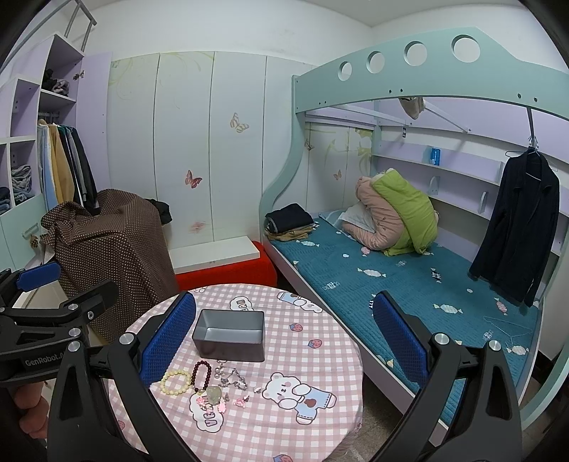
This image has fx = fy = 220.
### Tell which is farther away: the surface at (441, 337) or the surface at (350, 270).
the surface at (350, 270)

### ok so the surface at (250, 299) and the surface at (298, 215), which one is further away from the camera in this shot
the surface at (298, 215)

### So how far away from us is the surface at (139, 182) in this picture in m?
approx. 1.26 m

